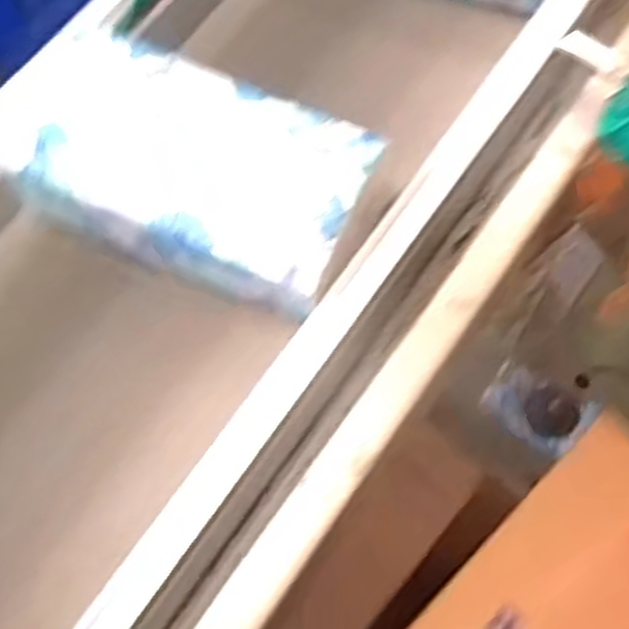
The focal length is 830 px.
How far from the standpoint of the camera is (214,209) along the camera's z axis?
0.394 m

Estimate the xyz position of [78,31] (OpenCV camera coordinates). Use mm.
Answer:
(-121, -147, 434)

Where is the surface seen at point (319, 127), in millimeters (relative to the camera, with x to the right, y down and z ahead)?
(3, -91, 396)

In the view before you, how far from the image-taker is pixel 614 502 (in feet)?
1.481

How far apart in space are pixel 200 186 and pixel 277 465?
14.0 cm

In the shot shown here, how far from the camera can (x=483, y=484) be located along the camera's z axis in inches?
32.35

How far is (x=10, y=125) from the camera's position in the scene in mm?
416

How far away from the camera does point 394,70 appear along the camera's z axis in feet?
1.603

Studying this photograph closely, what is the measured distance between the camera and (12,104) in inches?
16.65

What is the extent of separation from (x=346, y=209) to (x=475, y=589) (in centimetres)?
21.2

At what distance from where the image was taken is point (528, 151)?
1.506 ft

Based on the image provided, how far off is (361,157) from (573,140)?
0.151 metres

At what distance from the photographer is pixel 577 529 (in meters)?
0.450

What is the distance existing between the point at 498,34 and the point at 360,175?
164 millimetres

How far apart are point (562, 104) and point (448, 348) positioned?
0.530 ft

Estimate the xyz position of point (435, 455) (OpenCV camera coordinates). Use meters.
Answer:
(0.117, 0.132, 0.794)

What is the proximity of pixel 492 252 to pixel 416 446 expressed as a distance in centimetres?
38.1

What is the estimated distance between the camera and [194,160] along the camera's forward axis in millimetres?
399
